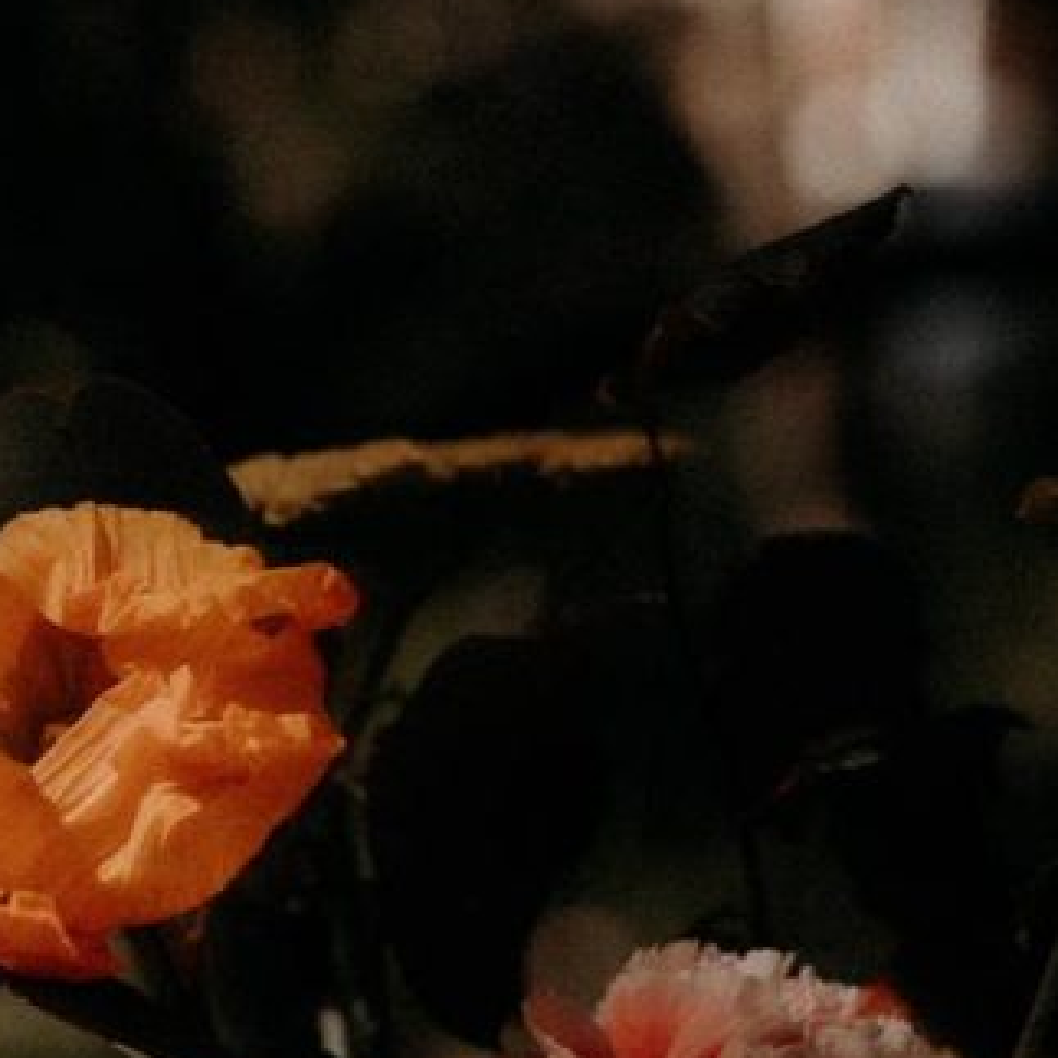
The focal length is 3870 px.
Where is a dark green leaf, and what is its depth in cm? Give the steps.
Pixel: (483, 817)
Edge pixels: (447, 1026), (519, 637)
Apparent size = sqrt((519 - 447)^2 + (1026 - 637)^2) = 396 px
Physical size ≈ 5.4 cm
Distance = focal length * physical size / apparent size = 3870 * 5.4 / 396 = 52.8 cm
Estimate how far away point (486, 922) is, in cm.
52.2
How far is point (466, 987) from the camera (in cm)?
52.2
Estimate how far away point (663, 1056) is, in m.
0.458
